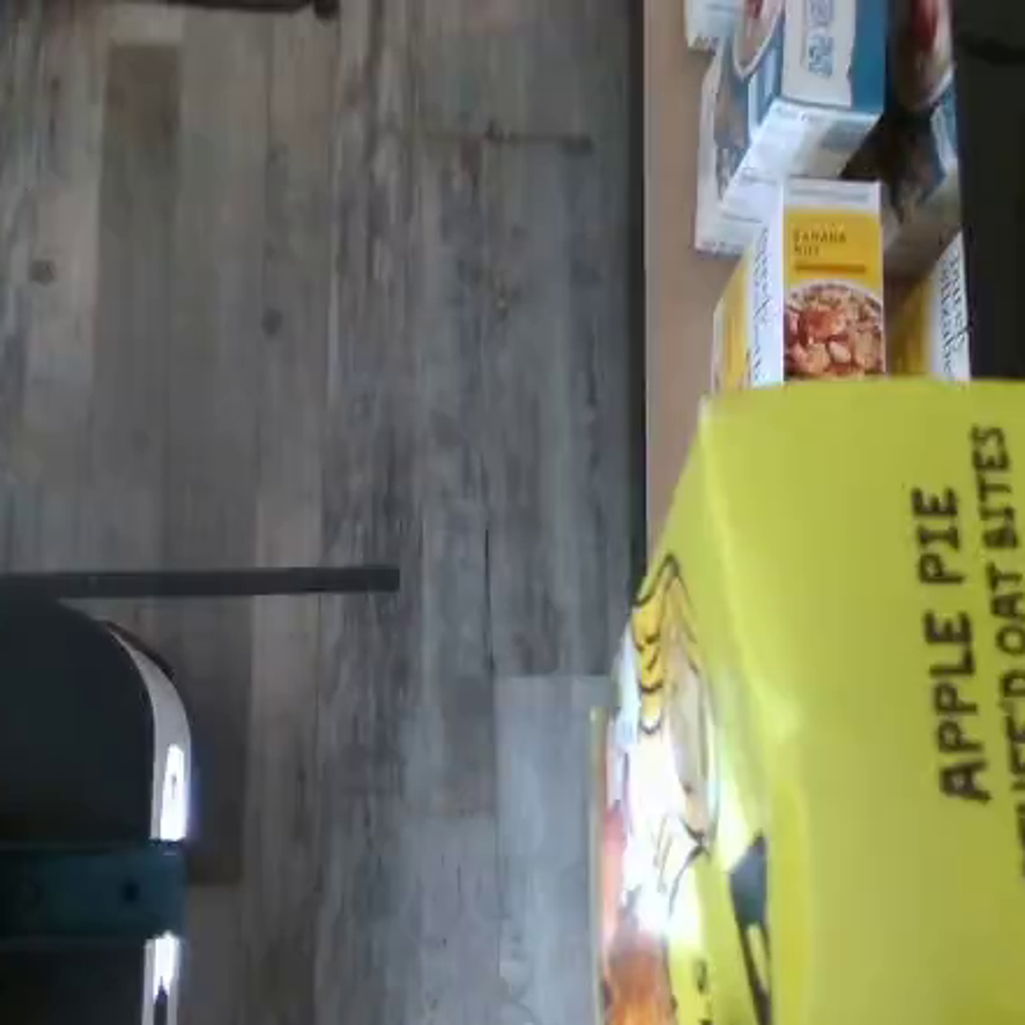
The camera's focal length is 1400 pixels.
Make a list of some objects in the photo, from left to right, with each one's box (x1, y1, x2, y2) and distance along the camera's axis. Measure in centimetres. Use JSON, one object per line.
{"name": "yellow and white box", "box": [711, 179, 886, 390], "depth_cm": 78.5}
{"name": "blue and white box", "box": [716, 0, 890, 207], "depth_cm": 80.4}
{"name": "blue and white box", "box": [883, 81, 962, 279], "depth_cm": 84.5}
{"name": "yellow and white box", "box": [890, 232, 972, 384], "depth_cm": 88.8}

